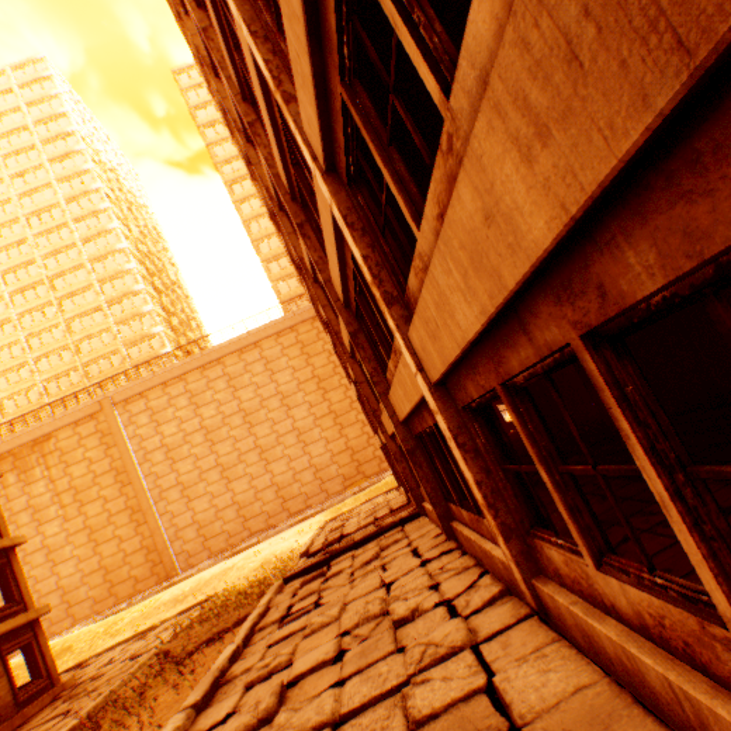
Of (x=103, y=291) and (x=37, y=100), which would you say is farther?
(x=37, y=100)

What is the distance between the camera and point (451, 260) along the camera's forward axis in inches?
119

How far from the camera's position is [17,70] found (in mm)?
64885

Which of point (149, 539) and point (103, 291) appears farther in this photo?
point (103, 291)

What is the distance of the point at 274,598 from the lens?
12.3 m

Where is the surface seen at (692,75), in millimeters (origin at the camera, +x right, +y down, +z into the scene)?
(784, -692, 1066)

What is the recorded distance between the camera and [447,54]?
7.99ft

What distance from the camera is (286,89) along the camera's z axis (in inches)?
240

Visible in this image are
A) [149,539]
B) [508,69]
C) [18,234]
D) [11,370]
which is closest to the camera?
[508,69]

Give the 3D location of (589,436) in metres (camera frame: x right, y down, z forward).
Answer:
(5.88, 1.87, 11.36)

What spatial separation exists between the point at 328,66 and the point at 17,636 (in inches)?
901

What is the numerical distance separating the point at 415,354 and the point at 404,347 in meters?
0.24

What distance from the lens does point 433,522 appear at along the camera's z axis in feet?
43.6

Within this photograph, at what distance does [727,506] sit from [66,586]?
52.3m

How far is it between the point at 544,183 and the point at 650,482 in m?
1.51

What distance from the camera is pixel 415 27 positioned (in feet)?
8.43

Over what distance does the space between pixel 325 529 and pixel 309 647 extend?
62.2 ft

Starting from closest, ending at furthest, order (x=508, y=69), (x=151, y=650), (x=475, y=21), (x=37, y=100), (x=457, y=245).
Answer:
(x=508, y=69) < (x=475, y=21) < (x=457, y=245) < (x=151, y=650) < (x=37, y=100)

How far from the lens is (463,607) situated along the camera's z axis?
5860 mm

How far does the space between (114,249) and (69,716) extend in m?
56.6

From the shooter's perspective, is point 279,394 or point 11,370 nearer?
point 279,394

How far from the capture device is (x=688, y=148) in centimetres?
128

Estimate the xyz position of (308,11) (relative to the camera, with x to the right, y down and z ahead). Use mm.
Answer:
(-448, -2863, 3836)
